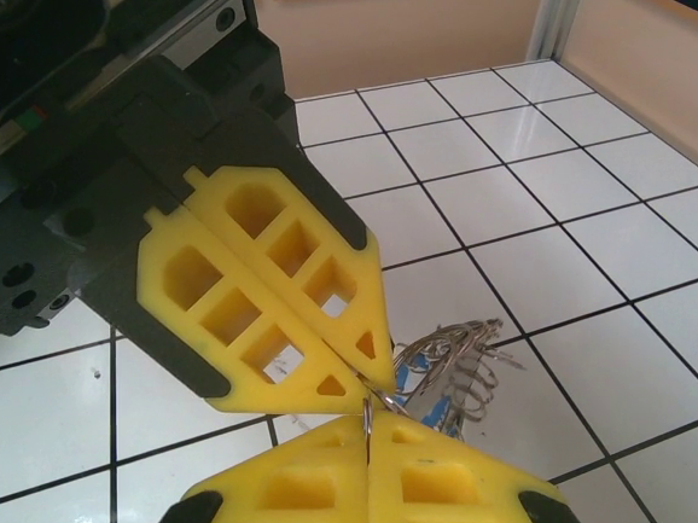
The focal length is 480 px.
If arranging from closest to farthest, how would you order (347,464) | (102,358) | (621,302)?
(347,464) → (102,358) → (621,302)

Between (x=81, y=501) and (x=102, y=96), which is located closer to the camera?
(x=102, y=96)

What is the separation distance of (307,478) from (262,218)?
2.28 inches

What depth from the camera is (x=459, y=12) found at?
65.6cm

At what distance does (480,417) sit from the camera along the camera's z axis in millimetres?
317

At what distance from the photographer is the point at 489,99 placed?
607mm

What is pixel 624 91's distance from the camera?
627mm

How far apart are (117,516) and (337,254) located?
0.268 m

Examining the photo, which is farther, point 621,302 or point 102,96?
point 621,302

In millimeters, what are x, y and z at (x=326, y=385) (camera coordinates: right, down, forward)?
(-5, 27, 104)

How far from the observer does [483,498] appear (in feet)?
0.206

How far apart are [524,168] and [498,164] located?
1.11 inches

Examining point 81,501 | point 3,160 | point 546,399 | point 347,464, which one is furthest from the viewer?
point 546,399

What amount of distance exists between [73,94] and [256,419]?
10.30 inches

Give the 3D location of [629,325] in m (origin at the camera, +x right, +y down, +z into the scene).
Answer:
(0.221, 0.050, 0.368)

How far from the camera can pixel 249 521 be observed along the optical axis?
0.191ft

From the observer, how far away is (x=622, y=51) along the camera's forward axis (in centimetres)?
61.9

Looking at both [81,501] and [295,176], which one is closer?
[295,176]

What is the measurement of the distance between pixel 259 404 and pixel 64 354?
1.065 feet

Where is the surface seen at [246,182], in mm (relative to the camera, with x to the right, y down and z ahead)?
(-21, -16, 99)

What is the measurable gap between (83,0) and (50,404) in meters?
0.332

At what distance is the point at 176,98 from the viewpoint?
9.7 cm

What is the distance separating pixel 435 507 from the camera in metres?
0.060
